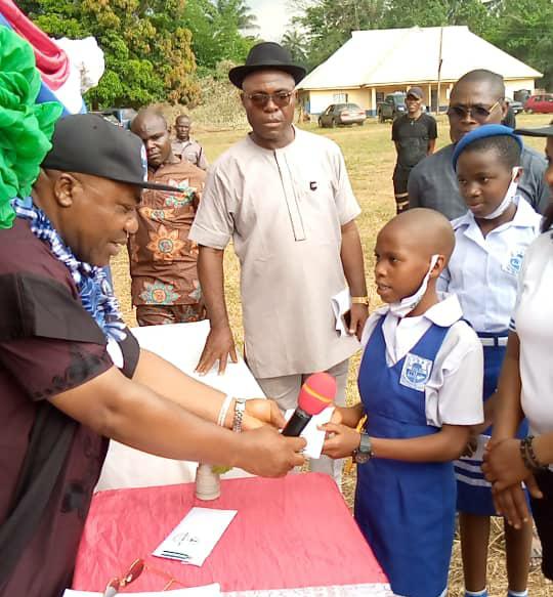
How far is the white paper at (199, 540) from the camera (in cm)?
175.7
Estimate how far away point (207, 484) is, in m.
1.942
